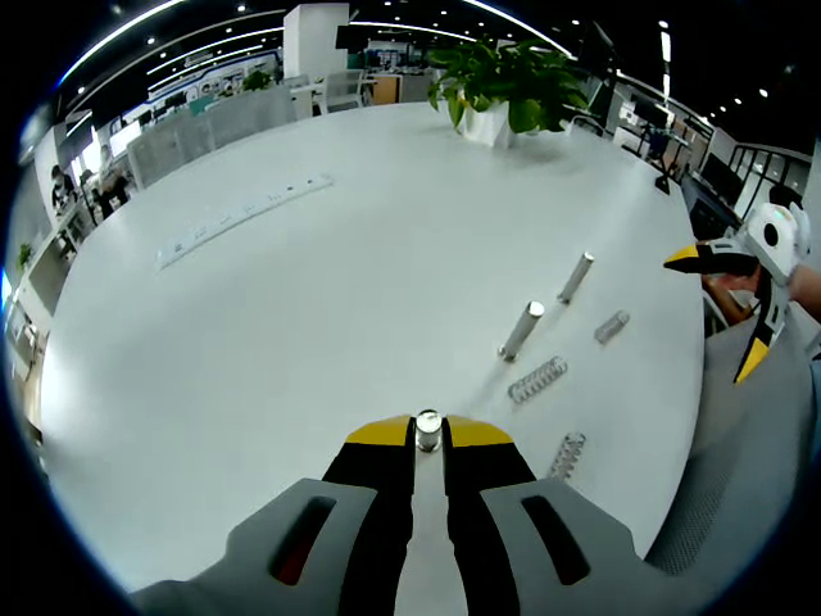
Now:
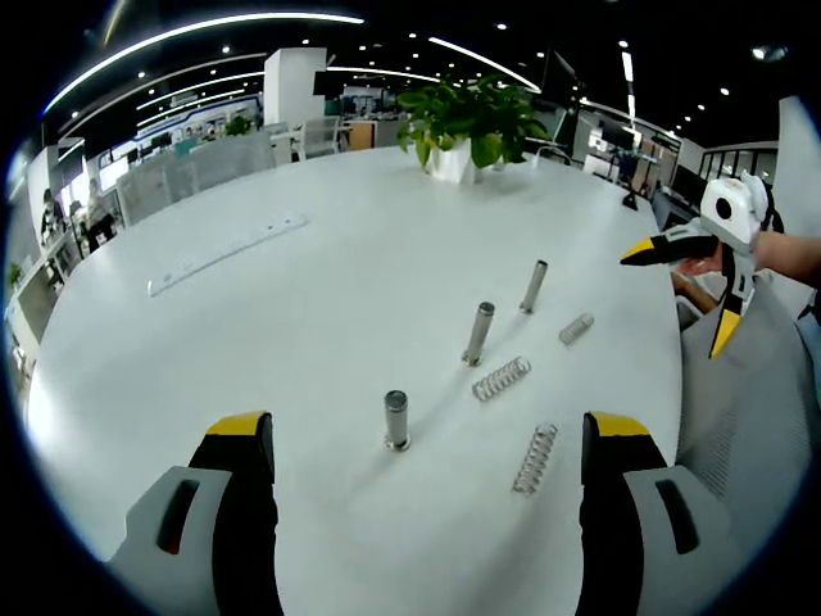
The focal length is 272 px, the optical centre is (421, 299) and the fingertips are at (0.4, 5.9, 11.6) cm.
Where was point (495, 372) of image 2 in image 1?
[532, 373]
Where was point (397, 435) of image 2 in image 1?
[427, 443]
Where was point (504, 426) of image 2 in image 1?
[536, 433]
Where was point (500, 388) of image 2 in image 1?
[536, 389]
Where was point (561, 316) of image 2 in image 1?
[597, 310]
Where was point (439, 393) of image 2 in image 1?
[472, 390]
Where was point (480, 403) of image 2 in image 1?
[514, 405]
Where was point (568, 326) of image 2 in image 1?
[605, 324]
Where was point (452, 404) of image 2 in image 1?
[485, 404]
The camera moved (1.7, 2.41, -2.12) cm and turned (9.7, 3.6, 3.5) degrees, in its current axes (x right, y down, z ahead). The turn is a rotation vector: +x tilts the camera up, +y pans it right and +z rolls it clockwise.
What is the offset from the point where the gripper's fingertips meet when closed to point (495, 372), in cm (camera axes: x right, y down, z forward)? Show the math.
In image 1: (532, 373)
Lens distortion: small
Corrected for the turn = (532, 373) rotated by (-9.7, -3.6, -3.5) degrees = (524, 416)
Shift in y = 416 - 372 = 44 px
Pixels from centre = 416 - 299 = 117 px
Depth = (focal length * move down - pixels from centre * move ahead) / shift = (272 * 2.41 - 117 * (-2.12)) / 44 = (655.52 - (-248.04)) / 44 = 903.56 / 44 = 20.5 cm
Right of the camera: about 5.9 cm
Down from the camera: about 5.8 cm
From the fingertips = (right, down, depth) - fingertips = (5.9, 5.8, 20.5) - (0.4, 5.9, 11.6) = (5.5, -0.1, 8.9) cm
Is that point where the fingertips would close? no
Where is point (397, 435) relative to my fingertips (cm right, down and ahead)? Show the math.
In image 1: (427, 443)
Lens distortion: small
Corrected for the turn = (427, 443) rotated by (-9.7, -3.6, -3.5) degrees = (421, 508)
Shift in y = 508 - 435 = 73 px
Pixels from centre = 508 - 299 = 209 px
Depth = (focal length * move down - pixels from centre * move ahead) / shift = (272 * 2.41 - 209 * (-2.12)) / 73 = (655.52 - (-443.08)) / 73 = 1098.6 / 73 = 15.0 cm
Right of the camera: about -1.5 cm
Down from the camera: about 8.2 cm
From the fingertips = (right, down, depth) - fingertips = (-1.5, 8.2, 15.0) - (0.4, 5.9, 11.6) = (-1.9, 2.3, 3.4) cm
Is that point where the fingertips would close? no
